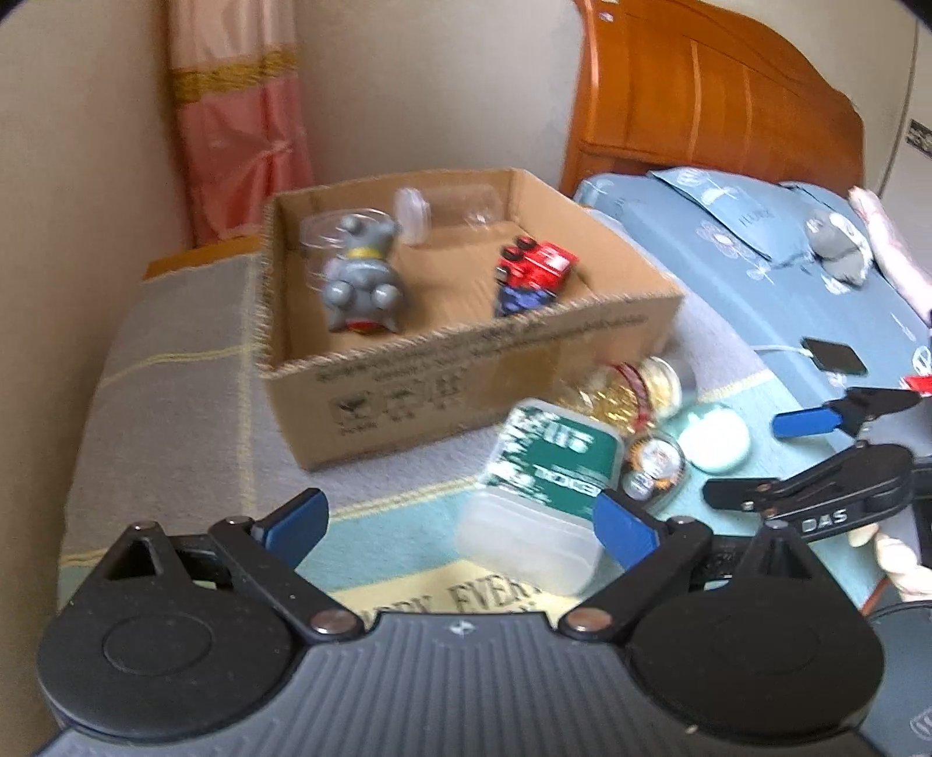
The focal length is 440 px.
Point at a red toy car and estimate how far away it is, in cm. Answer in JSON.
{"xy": [529, 264], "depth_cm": 31.2}
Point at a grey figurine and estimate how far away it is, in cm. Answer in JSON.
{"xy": [364, 298], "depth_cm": 26.3}
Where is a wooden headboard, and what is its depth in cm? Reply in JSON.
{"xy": [681, 82], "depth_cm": 84.7}
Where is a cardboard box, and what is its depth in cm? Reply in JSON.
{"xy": [348, 395], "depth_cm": 20.0}
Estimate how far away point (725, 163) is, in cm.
103.6
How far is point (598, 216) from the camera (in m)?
0.51
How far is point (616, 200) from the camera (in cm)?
88.3
